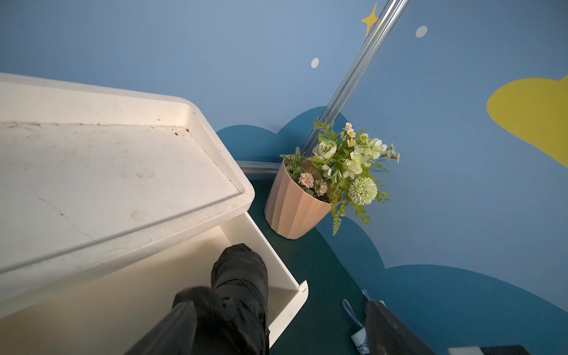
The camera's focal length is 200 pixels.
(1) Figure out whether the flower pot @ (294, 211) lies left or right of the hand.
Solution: Measured against the claw, the flower pot @ (294, 211) lies right.
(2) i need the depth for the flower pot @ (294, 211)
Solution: The camera is separated from the flower pot @ (294, 211) by 50.9 cm.
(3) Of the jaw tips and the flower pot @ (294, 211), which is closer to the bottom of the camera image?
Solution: The jaw tips are closer to the bottom edge than the flower pot @ (294, 211).
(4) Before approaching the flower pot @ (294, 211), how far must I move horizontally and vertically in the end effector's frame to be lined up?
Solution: In the gripper's own frame, pointing the fingers straight at the flower pot @ (294, 211) calls for a shift of 3.6 cm to the right and 18.9 cm down.
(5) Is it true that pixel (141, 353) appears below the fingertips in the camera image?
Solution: Yes.
